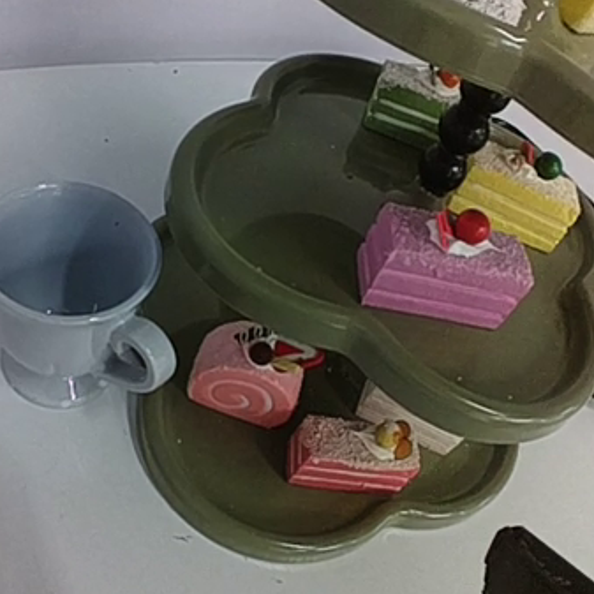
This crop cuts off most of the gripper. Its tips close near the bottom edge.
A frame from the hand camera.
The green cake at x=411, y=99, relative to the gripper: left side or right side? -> right
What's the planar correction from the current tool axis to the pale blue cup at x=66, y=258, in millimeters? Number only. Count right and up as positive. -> (-89, -42)
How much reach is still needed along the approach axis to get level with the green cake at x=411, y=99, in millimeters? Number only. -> 253
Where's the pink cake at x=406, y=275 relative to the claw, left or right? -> right
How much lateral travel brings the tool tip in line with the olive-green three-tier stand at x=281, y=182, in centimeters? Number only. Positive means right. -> 2.1
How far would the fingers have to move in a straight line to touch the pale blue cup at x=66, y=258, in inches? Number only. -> 9.4
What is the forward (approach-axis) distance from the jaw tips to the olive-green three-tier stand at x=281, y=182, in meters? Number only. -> 0.201
